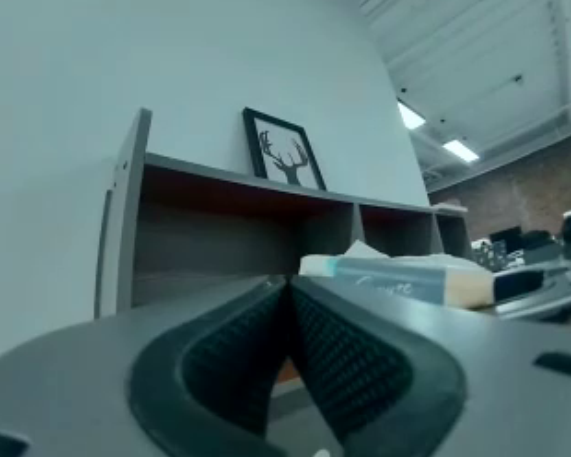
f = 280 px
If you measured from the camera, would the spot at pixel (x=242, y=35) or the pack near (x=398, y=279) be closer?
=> pack near (x=398, y=279)
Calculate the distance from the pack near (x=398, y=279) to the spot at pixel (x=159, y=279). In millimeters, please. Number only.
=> 288
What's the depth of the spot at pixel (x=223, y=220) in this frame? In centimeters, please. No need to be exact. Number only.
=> 42
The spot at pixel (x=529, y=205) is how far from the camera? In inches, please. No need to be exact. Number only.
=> 163
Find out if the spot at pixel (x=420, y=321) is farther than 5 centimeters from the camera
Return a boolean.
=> true
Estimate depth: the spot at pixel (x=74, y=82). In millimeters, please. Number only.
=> 297
